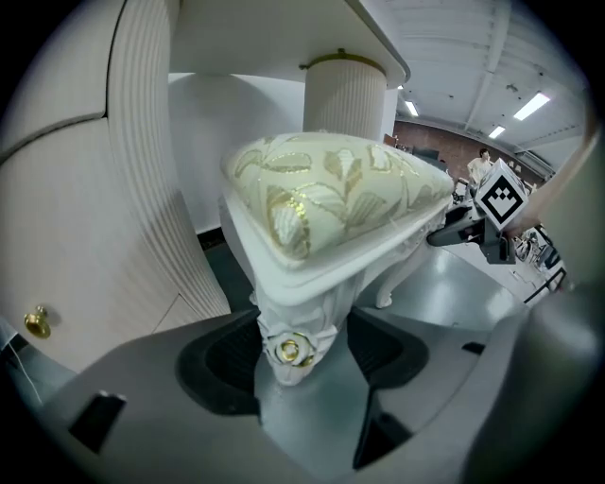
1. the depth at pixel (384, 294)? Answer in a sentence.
In camera coordinates, pixel (384, 294) has a depth of 380 millimetres.
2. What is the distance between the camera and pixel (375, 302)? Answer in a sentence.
Measured from the camera, pixel (375, 302) is 422 millimetres away.
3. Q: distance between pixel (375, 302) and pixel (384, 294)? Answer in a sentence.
The actual distance between pixel (375, 302) and pixel (384, 294) is close to 59 millimetres.
